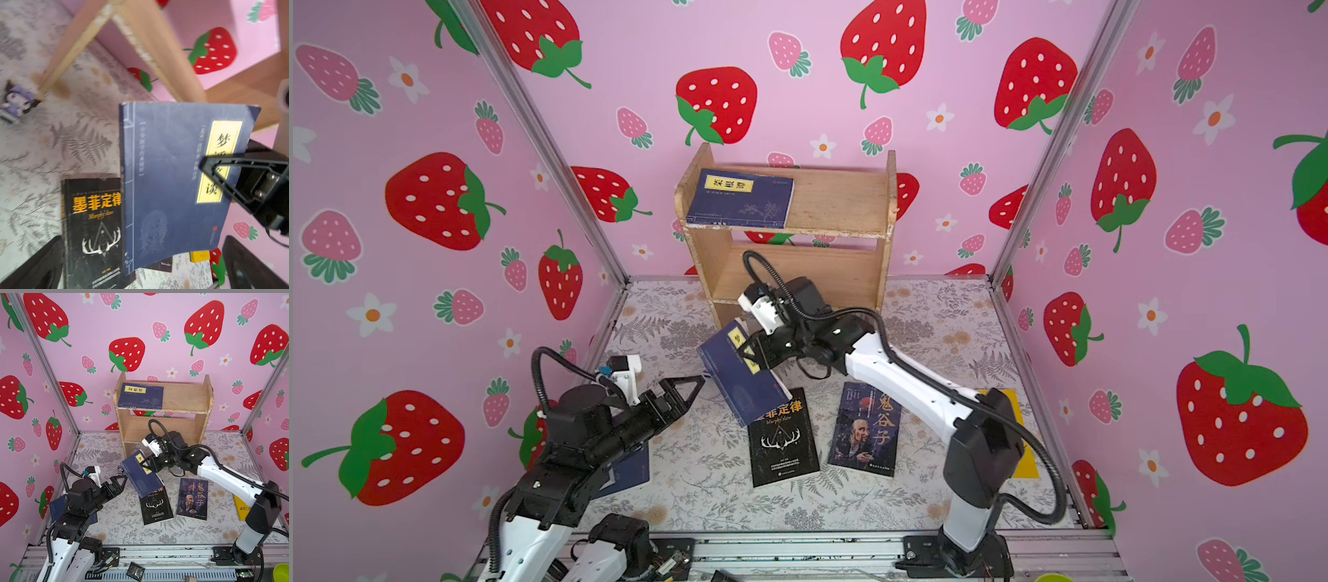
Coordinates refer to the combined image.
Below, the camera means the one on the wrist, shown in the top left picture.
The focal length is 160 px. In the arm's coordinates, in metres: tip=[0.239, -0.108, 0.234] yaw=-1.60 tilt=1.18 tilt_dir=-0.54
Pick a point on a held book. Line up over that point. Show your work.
Held book: pixel (169, 179)
Spot straight below the gripper: (15, 244)
Gap right in the image ≈ 0.058 m
Gap up in the image ≈ 0.054 m
Image right, in the arm's axes = (cos(yaw), sin(yaw)) = (cos(-1.60), sin(-1.60)) = (-0.029, -1.000)
Image up, in the arm's axes = (-sin(yaw), cos(yaw)) = (1.000, -0.029)
Move = gap right · image right + gap up · image up = 0.058 · (-0.029, -1.000) + 0.054 · (1.000, -0.029) = (0.052, -0.060) m
Goal = tip + move = (0.239, -0.108) + (0.052, -0.060) = (0.291, -0.168) m
Length of the move = √(0.052² + (-0.060)²) = 0.079 m
Already lined up (within 0.02 m)? 0.079 ≥ 0.02, so no
